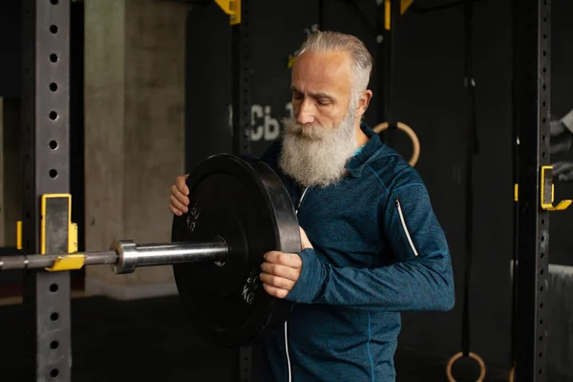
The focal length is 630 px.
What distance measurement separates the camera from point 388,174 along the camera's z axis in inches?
55.9

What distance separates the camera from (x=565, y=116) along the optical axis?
11.1 feet

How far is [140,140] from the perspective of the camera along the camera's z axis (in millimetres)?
5801

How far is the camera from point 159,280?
593 centimetres

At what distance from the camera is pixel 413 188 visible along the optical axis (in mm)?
1382

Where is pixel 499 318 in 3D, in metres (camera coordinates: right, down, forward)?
(1.25, 0.75, 3.67)

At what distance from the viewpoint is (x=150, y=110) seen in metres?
5.84

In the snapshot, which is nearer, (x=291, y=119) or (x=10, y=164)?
(x=291, y=119)

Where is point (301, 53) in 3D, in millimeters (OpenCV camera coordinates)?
(34, -321, 1459)

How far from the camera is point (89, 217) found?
20.2 feet

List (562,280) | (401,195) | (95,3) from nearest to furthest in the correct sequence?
(401,195) < (562,280) < (95,3)

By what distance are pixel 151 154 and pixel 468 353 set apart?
3647 millimetres

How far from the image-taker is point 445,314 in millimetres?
3973

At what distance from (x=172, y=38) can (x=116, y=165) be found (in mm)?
1329

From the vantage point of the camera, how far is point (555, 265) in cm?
345

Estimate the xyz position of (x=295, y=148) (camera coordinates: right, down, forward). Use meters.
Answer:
(0.02, -0.10, 1.52)

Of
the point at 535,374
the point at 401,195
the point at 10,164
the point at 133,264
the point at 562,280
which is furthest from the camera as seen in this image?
the point at 10,164

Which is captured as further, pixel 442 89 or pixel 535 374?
pixel 442 89

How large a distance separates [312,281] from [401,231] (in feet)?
0.83

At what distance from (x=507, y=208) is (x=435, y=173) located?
1.77 feet

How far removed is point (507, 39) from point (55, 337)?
10.5 ft

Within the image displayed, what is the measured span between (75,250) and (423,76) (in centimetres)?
325

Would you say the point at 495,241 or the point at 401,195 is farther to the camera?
the point at 495,241
